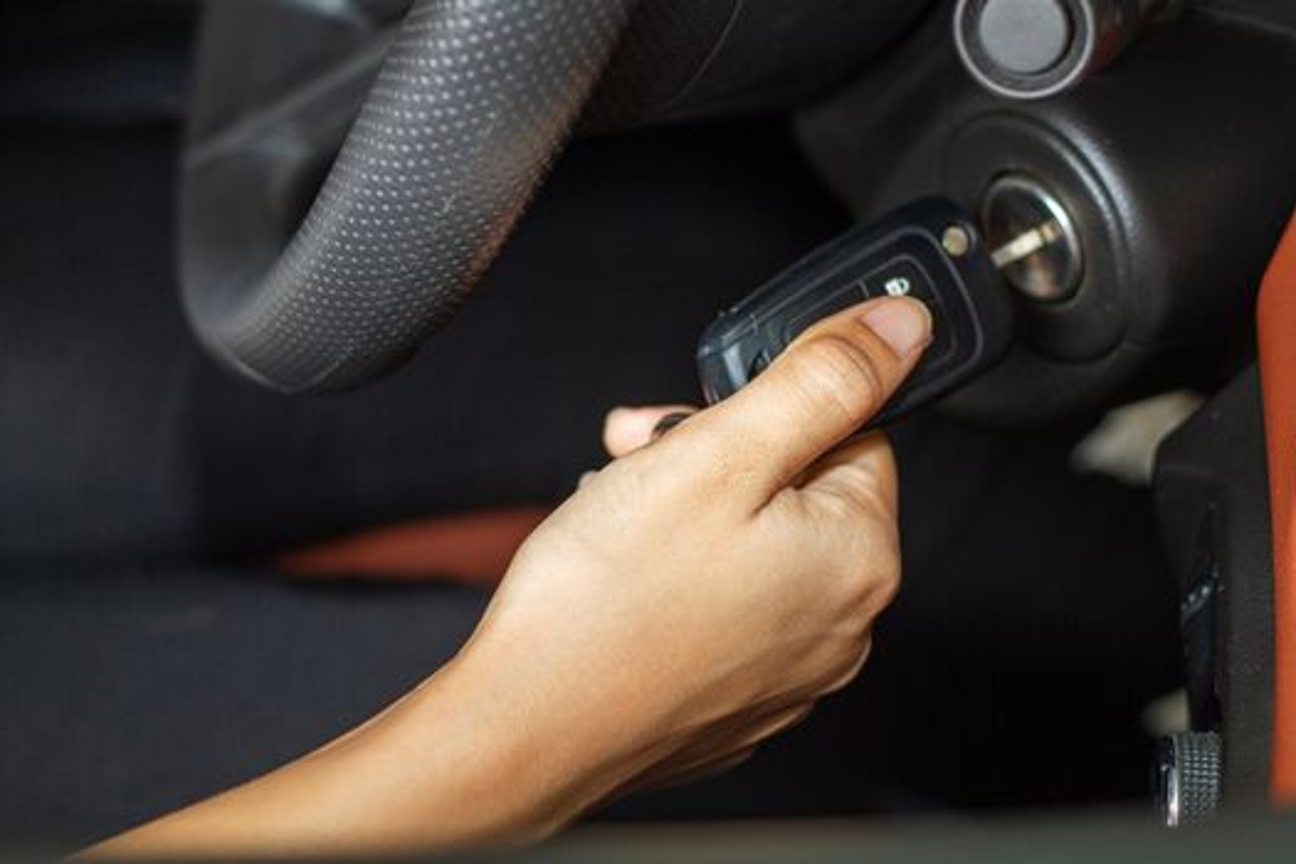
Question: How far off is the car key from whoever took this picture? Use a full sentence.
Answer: The camera sees the car key at a depth of 62.6cm.

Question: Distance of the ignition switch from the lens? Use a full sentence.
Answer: The ignition switch has a depth from the camera of 64.7cm.

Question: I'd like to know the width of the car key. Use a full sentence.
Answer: Width-wise, the car key comes in at 4.4cm.

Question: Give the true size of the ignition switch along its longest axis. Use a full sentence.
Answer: The true length of the ignition switch, not its pixel size, is 3.2cm.

